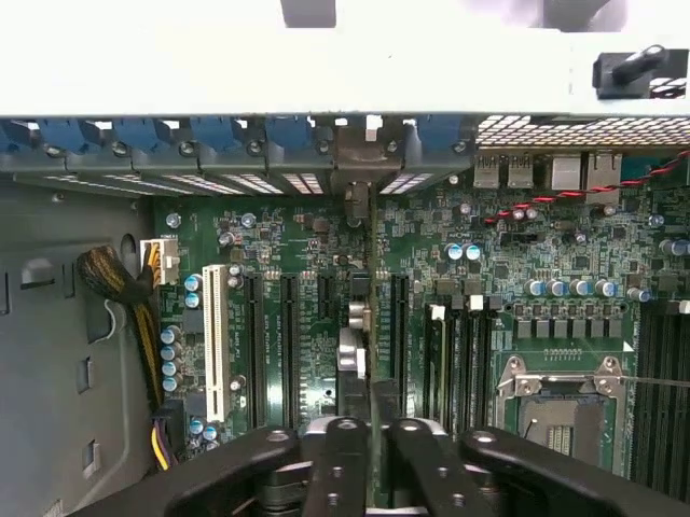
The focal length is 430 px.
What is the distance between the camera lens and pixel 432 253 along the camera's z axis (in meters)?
0.239

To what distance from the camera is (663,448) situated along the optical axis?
0.808ft

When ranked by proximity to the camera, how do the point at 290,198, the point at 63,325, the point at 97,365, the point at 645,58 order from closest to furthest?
the point at 645,58 → the point at 63,325 → the point at 97,365 → the point at 290,198

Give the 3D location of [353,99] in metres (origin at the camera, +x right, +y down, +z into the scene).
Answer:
(0.002, -0.033, 0.085)

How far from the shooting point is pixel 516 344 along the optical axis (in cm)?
24.4

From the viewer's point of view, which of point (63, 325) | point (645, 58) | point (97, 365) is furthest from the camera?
point (97, 365)

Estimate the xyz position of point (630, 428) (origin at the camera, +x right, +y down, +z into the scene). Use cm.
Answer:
(17.0, 9.8, 24.9)

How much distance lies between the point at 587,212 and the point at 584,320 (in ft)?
0.200

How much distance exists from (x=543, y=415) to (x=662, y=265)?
0.360 feet

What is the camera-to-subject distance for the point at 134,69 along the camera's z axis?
0.273ft

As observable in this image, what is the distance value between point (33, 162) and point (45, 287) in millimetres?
55

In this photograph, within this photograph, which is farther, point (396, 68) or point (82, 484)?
point (82, 484)

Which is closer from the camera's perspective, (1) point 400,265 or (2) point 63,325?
(2) point 63,325

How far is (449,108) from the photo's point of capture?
0.281ft

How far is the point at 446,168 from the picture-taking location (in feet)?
0.424

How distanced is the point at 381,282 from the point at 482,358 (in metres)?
0.072

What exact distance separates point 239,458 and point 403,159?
9.2 cm

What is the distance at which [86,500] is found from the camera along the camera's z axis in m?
0.185

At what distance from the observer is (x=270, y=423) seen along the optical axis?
0.246 metres

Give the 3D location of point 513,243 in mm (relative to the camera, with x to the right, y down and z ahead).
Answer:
(96, -11, 239)

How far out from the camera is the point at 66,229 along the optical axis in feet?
0.561

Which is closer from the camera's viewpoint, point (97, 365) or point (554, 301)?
point (97, 365)

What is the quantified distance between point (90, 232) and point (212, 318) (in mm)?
74
